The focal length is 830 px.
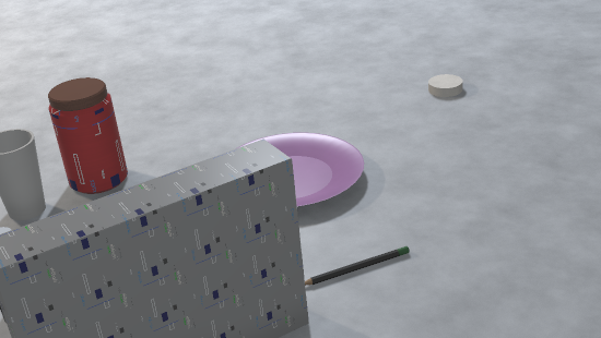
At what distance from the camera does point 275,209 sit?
0.790 metres

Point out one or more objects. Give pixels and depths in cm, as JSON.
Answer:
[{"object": "cup", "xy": [15, 171], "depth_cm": 106.4}, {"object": "jar", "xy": [87, 135], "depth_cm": 110.3}, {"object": "box", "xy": [151, 284], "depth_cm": 74.5}, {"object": "cap", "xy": [445, 85], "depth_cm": 132.2}]

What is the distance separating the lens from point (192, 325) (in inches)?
31.13

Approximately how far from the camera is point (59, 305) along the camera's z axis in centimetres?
70.2

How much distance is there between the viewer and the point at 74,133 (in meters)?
1.099

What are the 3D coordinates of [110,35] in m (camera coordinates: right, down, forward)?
(-0.389, -0.274, 1.710)

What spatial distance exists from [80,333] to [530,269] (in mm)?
491

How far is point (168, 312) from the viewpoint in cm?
76.9

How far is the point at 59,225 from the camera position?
709 millimetres

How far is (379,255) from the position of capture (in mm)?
957

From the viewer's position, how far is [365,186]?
3.632 feet

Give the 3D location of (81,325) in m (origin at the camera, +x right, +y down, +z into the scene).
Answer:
(-0.192, 0.138, 0.722)
